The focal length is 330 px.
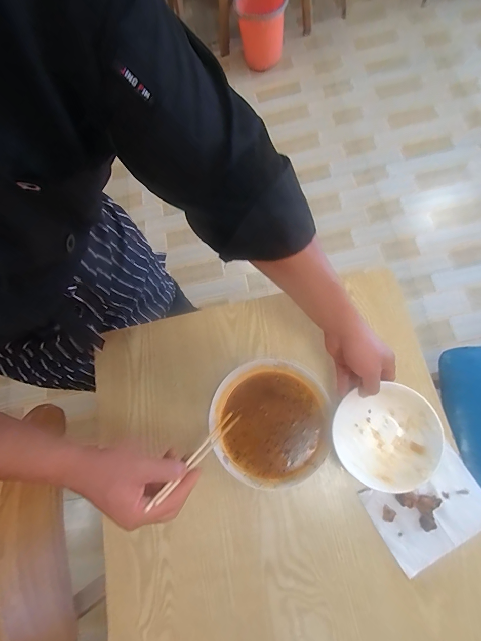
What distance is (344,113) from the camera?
167.0 centimetres

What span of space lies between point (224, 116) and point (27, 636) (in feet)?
2.648

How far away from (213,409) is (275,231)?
0.329m

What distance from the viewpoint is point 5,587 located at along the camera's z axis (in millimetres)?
555

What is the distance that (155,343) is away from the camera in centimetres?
63.6

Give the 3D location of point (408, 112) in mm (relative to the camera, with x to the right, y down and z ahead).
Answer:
(805, -999, 1592)

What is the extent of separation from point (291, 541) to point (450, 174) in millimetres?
1866

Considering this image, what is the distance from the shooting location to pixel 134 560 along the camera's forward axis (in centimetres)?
52.3

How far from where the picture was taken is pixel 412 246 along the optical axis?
1.412 meters

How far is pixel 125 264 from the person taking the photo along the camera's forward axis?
27.09 inches

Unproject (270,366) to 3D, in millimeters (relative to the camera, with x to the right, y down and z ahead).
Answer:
(52, 80, 577)

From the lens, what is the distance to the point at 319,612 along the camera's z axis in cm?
47.9

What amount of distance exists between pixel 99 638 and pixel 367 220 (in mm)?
1824

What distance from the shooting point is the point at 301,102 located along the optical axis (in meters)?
1.843

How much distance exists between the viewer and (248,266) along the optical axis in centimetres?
135.7

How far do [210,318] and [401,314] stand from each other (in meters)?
0.352

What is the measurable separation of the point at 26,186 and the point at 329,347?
1.324ft

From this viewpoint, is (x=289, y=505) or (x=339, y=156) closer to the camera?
(x=289, y=505)

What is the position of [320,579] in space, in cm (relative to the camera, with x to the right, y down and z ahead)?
(11.9, 38.3, 49.1)

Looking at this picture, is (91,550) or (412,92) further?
(412,92)

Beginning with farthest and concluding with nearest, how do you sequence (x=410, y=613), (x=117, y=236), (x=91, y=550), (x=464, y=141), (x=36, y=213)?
1. (x=464, y=141)
2. (x=91, y=550)
3. (x=117, y=236)
4. (x=410, y=613)
5. (x=36, y=213)

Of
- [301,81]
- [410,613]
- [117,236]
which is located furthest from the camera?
[301,81]

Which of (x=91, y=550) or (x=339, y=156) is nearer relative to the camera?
(x=91, y=550)
